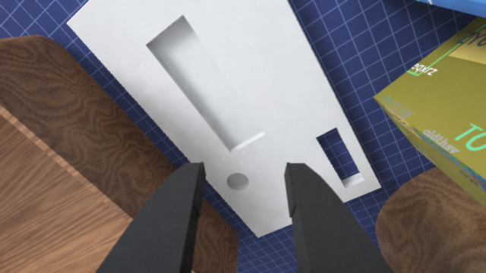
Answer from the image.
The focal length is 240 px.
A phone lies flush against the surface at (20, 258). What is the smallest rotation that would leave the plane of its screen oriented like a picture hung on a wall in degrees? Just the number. 90
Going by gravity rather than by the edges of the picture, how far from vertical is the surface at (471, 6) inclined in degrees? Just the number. 0
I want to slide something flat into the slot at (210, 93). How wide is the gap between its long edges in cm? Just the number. 2.6
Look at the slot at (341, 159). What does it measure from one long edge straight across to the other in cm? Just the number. 1.3
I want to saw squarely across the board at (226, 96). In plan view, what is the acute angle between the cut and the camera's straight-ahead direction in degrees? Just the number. 57
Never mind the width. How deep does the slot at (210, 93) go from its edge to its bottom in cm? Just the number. 0.6
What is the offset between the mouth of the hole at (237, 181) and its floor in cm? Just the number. 0.6
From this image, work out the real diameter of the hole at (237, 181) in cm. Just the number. 1.5
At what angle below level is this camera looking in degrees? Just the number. 62
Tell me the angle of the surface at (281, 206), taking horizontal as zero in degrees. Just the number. 0
